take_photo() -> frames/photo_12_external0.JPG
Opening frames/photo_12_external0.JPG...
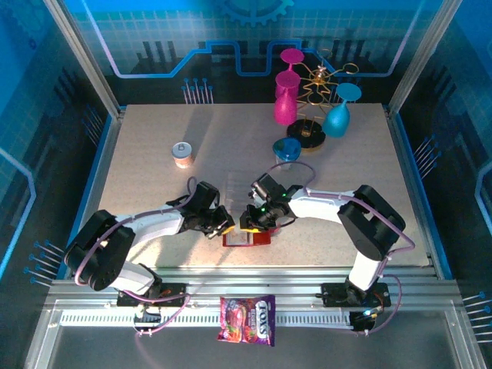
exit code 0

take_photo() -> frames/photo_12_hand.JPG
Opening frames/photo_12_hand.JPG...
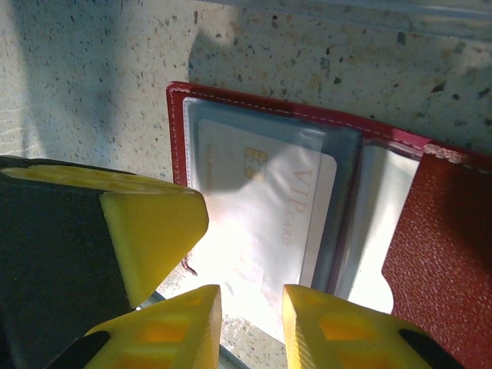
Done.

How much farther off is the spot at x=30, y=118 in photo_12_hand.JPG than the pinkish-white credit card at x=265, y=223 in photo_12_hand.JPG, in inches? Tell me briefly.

The spot at x=30, y=118 in photo_12_hand.JPG sits 6.3 in further back.

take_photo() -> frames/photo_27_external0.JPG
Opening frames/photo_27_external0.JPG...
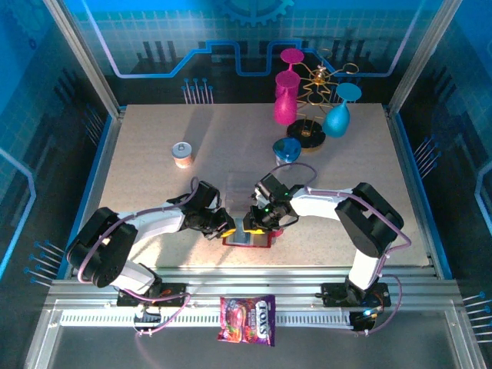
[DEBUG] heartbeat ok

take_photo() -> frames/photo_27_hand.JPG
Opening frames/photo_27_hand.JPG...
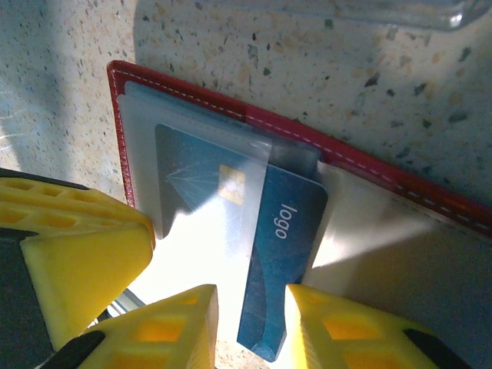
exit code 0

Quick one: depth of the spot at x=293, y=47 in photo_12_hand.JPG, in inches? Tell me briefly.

Depth: 3.6 in.

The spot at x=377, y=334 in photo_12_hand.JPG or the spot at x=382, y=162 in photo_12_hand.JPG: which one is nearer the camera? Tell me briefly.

Closer: the spot at x=377, y=334 in photo_12_hand.JPG

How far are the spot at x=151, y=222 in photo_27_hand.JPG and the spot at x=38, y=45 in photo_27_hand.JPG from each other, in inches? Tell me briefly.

It comes to 4.5 in.

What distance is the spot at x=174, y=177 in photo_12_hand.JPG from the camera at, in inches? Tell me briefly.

It's about 5.9 in away.

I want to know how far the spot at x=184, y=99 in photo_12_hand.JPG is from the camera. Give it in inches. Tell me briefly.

I'd say 4.9 in.

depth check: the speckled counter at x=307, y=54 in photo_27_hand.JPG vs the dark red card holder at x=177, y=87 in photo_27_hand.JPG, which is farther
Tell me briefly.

The farther one is the dark red card holder.

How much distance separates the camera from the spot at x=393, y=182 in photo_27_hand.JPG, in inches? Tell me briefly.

About 2.5 in from the camera.

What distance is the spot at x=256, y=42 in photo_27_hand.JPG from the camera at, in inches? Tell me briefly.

Looks like 2.9 in.

